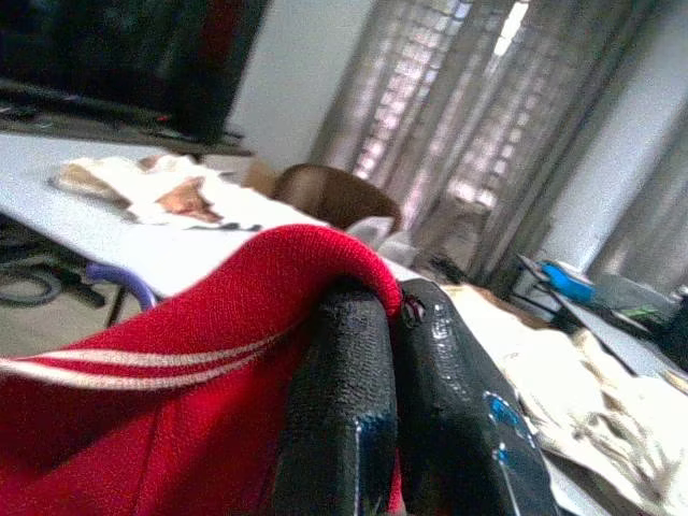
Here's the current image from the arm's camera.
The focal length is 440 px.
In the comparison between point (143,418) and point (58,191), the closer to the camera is point (143,418).
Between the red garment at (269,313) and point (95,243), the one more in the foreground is the red garment at (269,313).
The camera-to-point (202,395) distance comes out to 88 millimetres.
